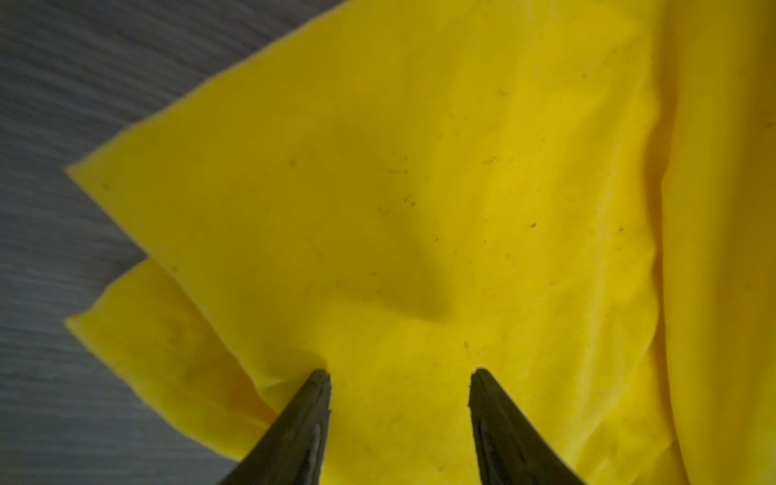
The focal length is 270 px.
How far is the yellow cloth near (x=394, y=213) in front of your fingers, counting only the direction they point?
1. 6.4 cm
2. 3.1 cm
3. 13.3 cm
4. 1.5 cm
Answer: 2
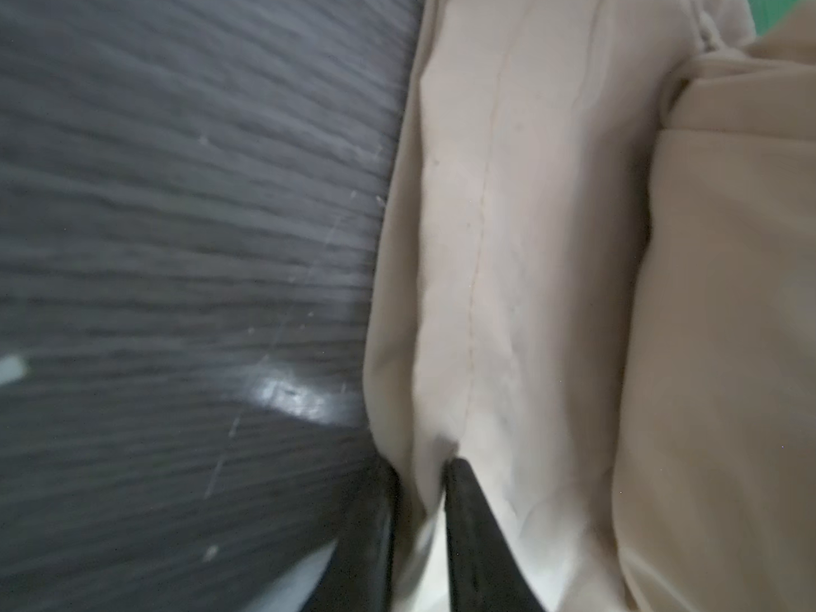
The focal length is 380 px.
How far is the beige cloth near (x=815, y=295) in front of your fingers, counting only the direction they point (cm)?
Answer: 1.0 cm
